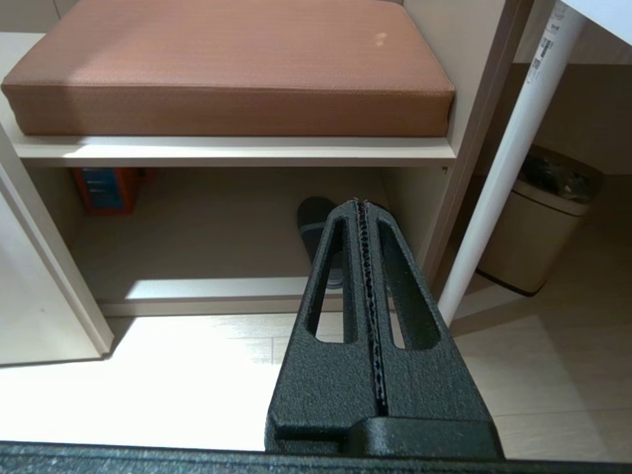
[request] How much farther off is the spot at x=617, y=274 than the brown cushion located at x=224, y=66?
[reply] 17.1in
[request] What depth would a depth sensor at the camera report for the spot at x=46, y=224?
[reply] 25.8in
[request] So how far away from us is the spot at x=135, y=93 in this picture?
[reply] 25.4in
[request] Checking: how far is the spot at x=462, y=248 from my camera right now?
[reply] 29.5in
